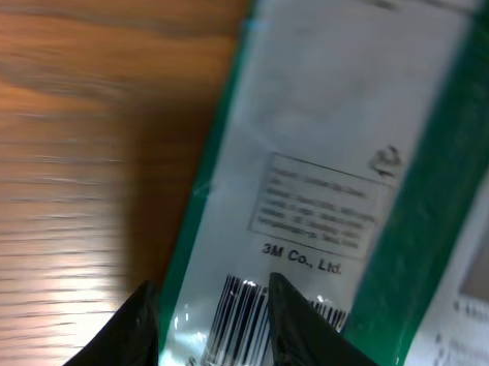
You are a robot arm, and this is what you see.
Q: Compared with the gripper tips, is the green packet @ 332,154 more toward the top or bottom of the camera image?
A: top
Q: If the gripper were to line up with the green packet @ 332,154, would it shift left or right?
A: right
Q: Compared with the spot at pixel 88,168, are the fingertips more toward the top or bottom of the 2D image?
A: bottom
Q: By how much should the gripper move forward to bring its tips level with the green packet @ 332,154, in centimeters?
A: 1.8 cm
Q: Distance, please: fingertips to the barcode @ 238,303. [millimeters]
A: 10 mm
